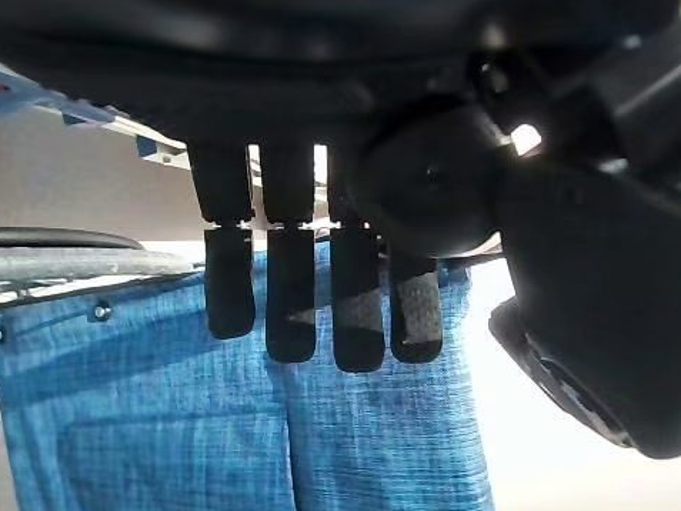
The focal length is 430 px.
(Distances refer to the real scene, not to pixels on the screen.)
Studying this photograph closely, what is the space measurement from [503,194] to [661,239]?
2.4 cm

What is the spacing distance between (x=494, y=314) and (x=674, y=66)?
0.050 meters

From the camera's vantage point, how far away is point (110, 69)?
5.7cm

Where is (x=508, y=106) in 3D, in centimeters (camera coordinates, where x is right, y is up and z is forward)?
(2.5, 2.2, 6.8)

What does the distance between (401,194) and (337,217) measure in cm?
4.8

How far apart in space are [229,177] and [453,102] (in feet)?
0.222

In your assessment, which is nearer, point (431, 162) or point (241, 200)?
point (431, 162)

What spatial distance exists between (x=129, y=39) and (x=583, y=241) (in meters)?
0.064

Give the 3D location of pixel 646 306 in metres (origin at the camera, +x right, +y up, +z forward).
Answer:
(0.040, -0.007, 0.058)

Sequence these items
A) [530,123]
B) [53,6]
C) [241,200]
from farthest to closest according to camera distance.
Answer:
[241,200], [530,123], [53,6]

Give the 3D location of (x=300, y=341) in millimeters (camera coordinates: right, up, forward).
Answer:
(-13, -27, 134)

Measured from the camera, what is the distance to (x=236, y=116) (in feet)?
0.232

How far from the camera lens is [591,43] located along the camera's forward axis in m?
0.055

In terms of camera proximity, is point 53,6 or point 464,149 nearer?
point 53,6

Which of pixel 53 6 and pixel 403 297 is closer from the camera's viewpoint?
pixel 53 6

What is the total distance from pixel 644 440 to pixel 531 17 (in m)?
0.060

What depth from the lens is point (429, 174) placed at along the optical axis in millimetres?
76

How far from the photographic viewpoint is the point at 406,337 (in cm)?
12.9

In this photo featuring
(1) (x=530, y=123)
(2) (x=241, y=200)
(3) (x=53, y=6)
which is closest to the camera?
(3) (x=53, y=6)

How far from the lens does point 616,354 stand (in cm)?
6.3

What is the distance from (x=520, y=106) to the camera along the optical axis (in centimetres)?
6.6

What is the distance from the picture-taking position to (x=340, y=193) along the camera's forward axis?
0.114m

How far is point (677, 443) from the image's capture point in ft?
0.196
